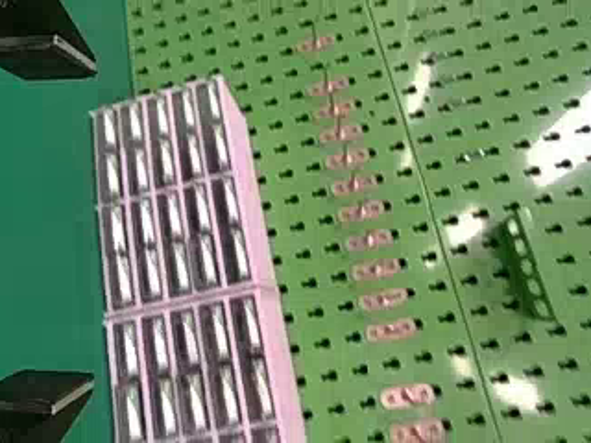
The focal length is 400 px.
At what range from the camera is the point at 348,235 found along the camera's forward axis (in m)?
0.672

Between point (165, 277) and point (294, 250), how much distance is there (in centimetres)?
22.7

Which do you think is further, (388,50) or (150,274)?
(388,50)

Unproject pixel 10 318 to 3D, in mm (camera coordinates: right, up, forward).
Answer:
(-284, -97, 387)

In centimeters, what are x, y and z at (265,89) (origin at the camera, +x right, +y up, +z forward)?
(-5.8, 25.2, 76.2)

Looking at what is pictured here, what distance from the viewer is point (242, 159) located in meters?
0.632

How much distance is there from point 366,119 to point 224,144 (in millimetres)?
282

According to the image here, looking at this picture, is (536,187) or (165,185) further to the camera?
(536,187)

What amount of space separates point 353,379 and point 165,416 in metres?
0.282

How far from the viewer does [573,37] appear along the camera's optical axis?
700 mm

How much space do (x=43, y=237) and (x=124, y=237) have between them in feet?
0.370

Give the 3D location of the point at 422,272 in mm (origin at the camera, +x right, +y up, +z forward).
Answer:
(202, -81, 641)

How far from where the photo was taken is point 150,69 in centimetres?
81.2

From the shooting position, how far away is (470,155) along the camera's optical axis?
0.678 m

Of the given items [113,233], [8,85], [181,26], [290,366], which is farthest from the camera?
[181,26]

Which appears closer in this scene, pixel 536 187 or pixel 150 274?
pixel 150 274

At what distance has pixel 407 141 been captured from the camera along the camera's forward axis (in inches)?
27.43

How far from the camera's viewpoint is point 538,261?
0.564 metres

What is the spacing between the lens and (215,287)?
526 millimetres

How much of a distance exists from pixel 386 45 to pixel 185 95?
0.392 metres

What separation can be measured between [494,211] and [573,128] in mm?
196

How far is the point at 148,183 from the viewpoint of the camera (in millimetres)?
577

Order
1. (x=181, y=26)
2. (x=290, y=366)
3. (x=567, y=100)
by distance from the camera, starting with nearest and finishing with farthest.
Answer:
1. (x=290, y=366)
2. (x=567, y=100)
3. (x=181, y=26)
